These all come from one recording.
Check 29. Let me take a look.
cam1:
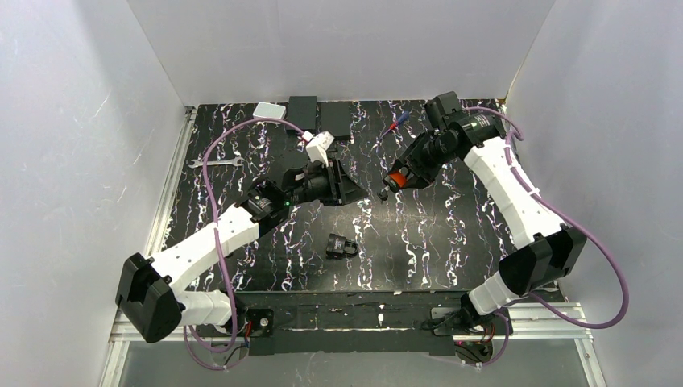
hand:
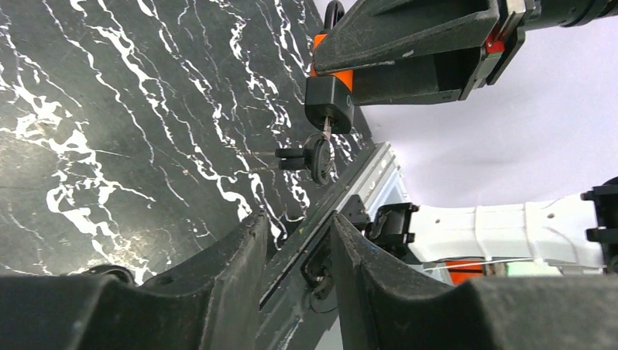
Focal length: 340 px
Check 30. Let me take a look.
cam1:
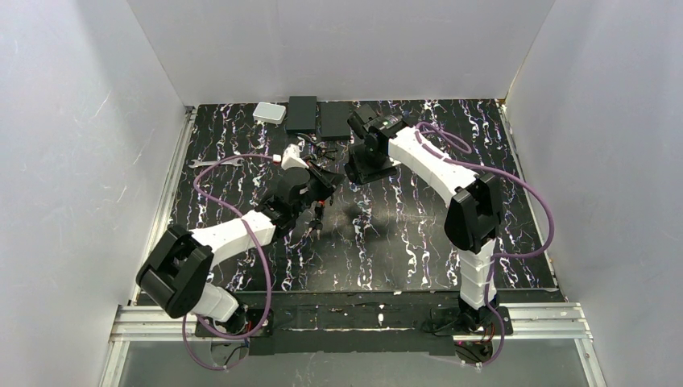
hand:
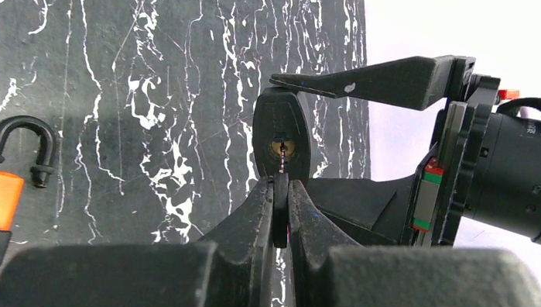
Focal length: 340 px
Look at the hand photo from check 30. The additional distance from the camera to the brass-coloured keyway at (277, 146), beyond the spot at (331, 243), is 3.7 inches.
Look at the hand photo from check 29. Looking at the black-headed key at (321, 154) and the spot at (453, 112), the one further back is the spot at (453, 112).
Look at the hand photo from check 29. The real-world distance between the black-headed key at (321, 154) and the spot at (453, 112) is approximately 21.6 inches.
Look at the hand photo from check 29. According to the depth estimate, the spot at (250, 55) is 18.9 inches from the camera.
